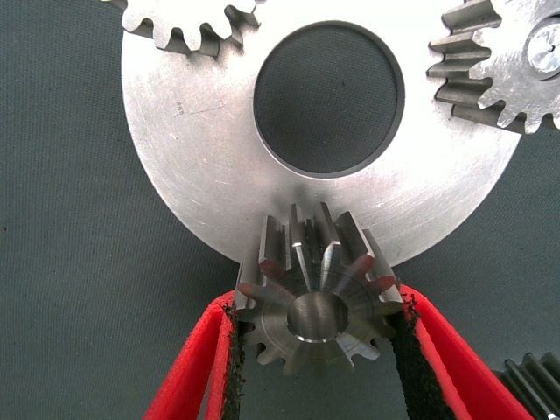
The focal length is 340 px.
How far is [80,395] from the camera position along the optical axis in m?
0.167

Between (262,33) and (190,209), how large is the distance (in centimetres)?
6.5

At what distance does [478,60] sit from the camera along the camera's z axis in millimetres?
84

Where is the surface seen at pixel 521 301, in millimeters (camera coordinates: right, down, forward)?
(109, 44, 153)

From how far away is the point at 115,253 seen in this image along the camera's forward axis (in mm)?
139

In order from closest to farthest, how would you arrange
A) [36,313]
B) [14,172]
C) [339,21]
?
[339,21]
[14,172]
[36,313]

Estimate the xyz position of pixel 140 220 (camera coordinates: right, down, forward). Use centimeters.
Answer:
(-5.8, 0.6, 13.3)

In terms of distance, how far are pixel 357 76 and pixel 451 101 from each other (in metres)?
0.031

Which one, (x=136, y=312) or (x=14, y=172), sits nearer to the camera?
(x=14, y=172)

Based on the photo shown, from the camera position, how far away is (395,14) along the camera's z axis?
101 mm

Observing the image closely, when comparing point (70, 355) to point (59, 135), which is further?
point (70, 355)

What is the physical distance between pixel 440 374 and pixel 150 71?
0.113 m

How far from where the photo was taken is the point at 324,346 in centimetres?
8.5

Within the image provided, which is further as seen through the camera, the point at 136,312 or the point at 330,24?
the point at 136,312

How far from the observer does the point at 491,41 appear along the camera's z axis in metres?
0.081

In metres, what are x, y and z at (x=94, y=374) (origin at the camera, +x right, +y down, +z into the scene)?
(-0.093, 0.083, 0.163)

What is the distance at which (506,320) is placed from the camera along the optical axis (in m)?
0.157

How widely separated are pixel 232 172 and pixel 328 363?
6.9cm

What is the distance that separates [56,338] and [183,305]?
0.208ft

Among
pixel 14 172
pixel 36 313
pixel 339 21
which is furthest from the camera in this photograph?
pixel 36 313

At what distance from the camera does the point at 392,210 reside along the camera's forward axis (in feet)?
0.412

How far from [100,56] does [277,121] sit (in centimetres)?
6.3

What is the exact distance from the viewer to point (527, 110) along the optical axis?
0.087m
